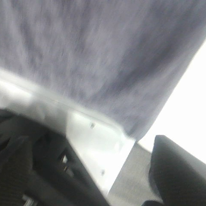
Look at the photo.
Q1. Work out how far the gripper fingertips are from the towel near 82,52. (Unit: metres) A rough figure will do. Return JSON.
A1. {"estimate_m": 0.10}

